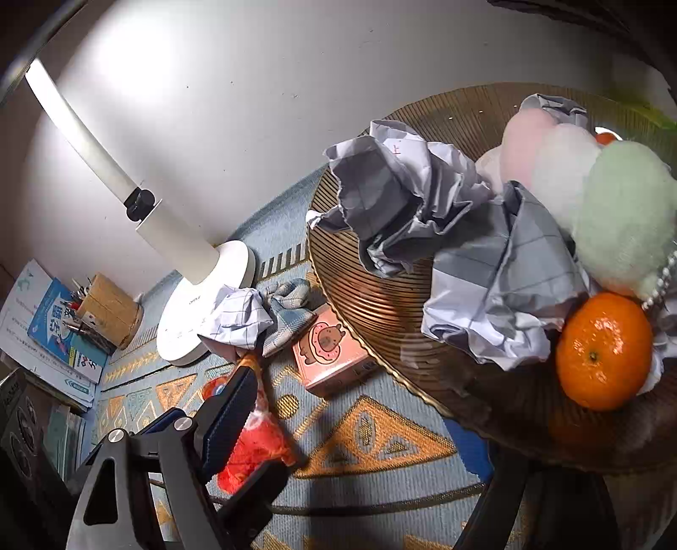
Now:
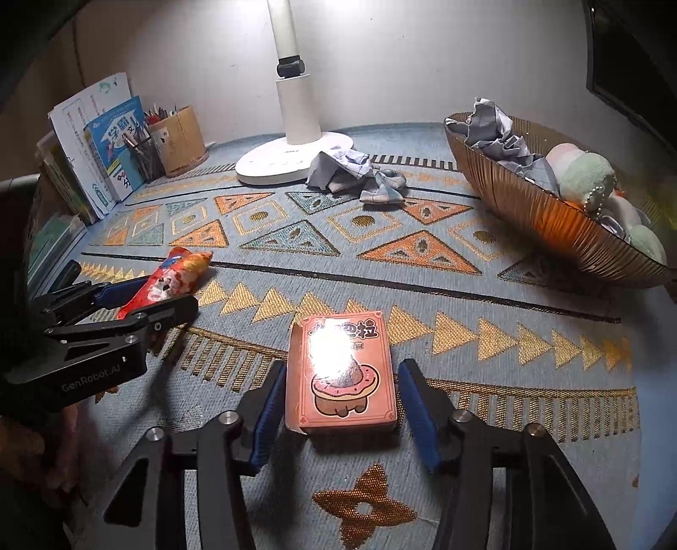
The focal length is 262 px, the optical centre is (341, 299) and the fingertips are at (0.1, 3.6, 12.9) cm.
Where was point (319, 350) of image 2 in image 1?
out of view
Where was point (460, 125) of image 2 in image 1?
[333, 216]
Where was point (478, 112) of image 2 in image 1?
[349, 182]
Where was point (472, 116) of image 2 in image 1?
[342, 194]
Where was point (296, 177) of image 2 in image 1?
[204, 348]
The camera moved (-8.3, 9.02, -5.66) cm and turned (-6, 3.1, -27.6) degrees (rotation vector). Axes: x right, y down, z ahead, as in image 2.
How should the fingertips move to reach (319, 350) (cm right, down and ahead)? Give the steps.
Match in image 1: out of view, so can't triangulate
Estimated depth: about 11.5 cm
Right of the camera = (x - centre x) * depth / focal length = (319 - 341) * 11.5 / 262 = -1.0 cm
Down from the camera = (y - centre y) * depth / focal length = (350 - 299) * 11.5 / 262 = 2.2 cm
From the fingertips = (right, down, depth) - fingertips = (-1.0, 2.2, 11.5) - (0.1, 3.6, 12.9) = (-1.1, -1.4, -1.4) cm
Would the fingertips close on that exact spot? maybe
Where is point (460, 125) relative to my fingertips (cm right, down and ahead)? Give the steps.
Match in image 1: (333, 216)
Lens distortion: too large to triangulate
Estimated depth: about 16.1 cm
Right of the camera: about 9.7 cm
Down from the camera: about -14.2 cm
From the fingertips = (right, down, depth) - fingertips = (9.7, -14.2, 16.1) - (0.1, 3.6, 12.9) = (9.6, -17.8, 3.2) cm
Would the fingertips close on that exact spot? no
